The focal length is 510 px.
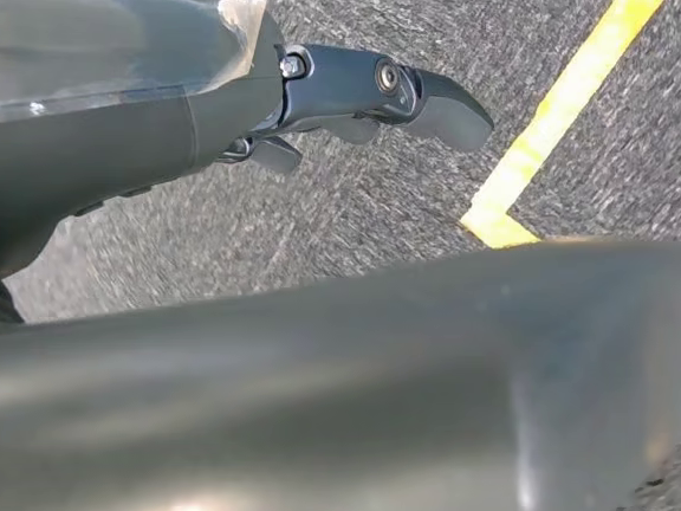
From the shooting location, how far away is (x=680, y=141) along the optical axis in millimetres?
225

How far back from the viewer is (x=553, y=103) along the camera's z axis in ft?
0.84

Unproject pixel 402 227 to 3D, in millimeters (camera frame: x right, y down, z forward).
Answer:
(37, -16, 299)

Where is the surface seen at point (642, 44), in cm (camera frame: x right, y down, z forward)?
(14.3, -10.0, 23.4)

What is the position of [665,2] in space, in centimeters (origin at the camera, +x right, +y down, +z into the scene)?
(15.0, -11.7, 22.9)

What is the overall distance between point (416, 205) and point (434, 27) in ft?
0.33

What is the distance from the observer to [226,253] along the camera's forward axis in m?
0.38

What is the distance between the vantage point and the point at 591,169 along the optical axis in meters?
0.24

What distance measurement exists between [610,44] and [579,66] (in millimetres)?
16

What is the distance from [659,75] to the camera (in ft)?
0.76

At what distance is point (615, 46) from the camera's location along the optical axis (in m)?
0.24

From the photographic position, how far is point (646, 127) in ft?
0.76

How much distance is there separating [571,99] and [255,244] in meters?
0.22

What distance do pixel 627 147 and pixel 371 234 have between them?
144 mm

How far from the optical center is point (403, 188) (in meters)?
0.30

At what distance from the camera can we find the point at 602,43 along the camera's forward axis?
244mm
